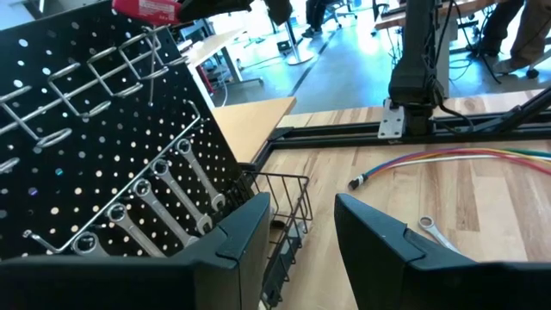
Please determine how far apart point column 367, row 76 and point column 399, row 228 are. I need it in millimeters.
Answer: 3079 millimeters.
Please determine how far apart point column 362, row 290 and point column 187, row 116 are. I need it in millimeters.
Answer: 353 millimeters.
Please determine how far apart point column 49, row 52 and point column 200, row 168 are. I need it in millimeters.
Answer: 209 millimeters.
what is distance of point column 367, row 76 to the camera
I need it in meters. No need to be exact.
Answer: 2.89 meters.
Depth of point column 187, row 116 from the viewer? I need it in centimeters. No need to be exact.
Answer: 39 centimeters.
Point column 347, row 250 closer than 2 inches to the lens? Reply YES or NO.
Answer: NO.
